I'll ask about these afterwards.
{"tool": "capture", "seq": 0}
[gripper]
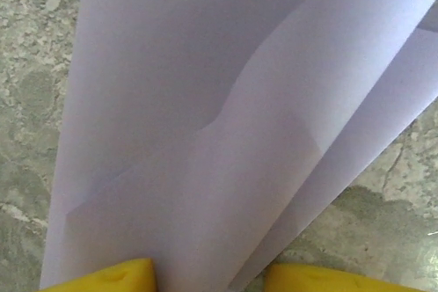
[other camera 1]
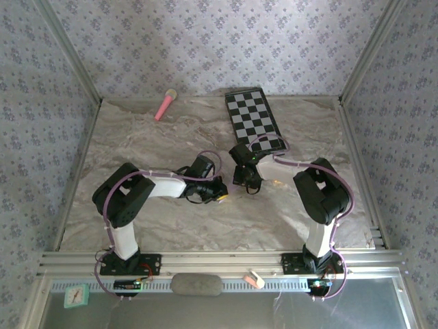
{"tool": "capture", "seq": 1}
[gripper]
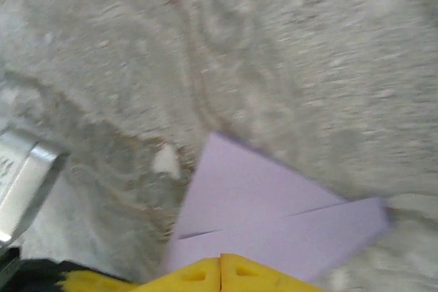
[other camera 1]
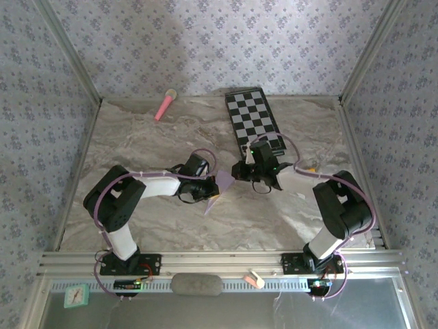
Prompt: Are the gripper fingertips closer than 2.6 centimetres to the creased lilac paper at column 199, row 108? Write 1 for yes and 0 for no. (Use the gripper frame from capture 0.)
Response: 0

